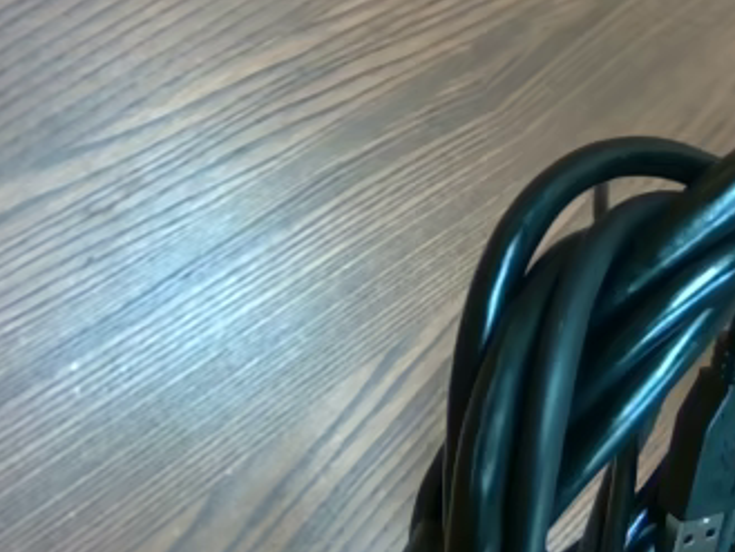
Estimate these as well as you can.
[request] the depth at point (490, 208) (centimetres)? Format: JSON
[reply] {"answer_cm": 39.8}
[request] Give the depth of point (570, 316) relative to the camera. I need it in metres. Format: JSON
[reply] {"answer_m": 0.079}
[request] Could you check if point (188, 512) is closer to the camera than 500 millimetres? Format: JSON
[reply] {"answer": true}
